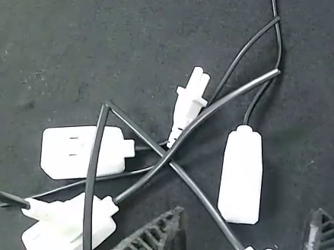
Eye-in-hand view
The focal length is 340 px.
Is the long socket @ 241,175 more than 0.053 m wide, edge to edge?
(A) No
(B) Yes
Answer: A
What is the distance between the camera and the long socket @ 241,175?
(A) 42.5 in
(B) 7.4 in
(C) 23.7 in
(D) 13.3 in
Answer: B
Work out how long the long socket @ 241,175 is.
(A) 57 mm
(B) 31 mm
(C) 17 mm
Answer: A
